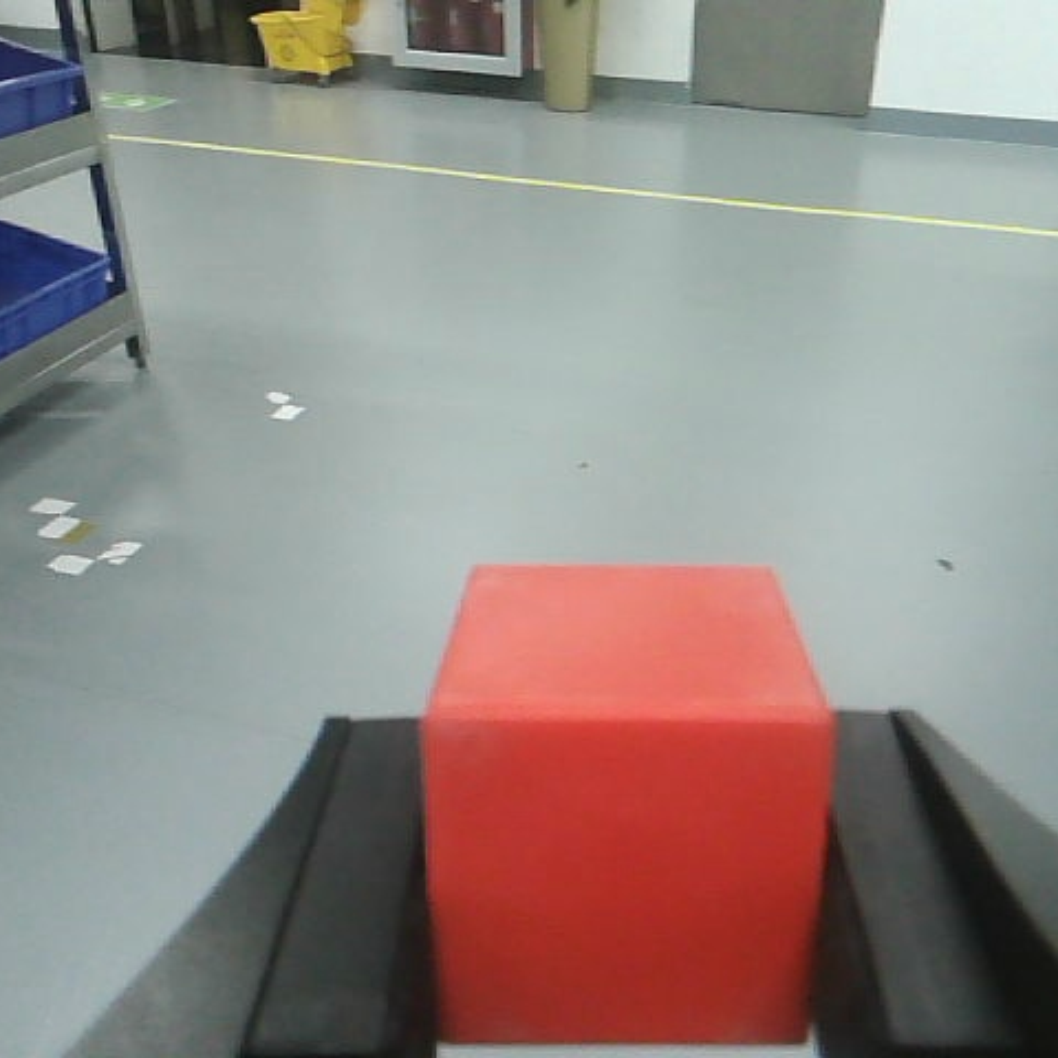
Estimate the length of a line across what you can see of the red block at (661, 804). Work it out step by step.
True span ≈ 3.2 cm
Edge pixels: (426, 804), (827, 804)
Span in the image = 827 - 426 = 401 px
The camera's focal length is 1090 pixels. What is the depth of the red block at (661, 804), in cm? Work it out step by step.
Distance = focal length · true span / span in the image = 1090 · 3.2 / 401 = 8.7 cm
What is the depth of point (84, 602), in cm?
175.9
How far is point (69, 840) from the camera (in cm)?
135.0
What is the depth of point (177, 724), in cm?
152.6
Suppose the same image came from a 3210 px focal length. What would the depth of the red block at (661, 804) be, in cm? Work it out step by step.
Distance = focal length · true span / span in the image = 3210 · 3.2 / 401 = 25.6 cm
